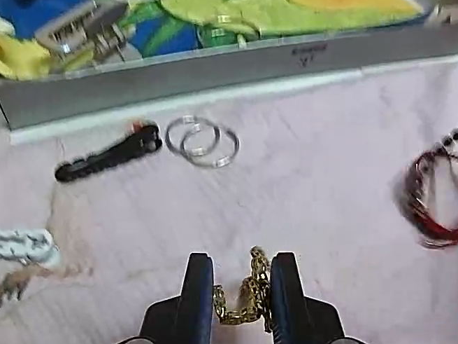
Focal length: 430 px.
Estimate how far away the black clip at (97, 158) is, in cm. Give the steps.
True size ≈ 5.8 cm
Endpoints: (55, 177), (159, 133)
Size in the image = √((159 - 55)² + (177 - 133)²) = 113 px
Distance from the camera = focal length · true size / size in the image = 430 · 5.8 / 113 = 22.1 cm
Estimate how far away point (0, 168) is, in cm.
20.1
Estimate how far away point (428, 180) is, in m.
0.216
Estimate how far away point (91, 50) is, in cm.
23.5
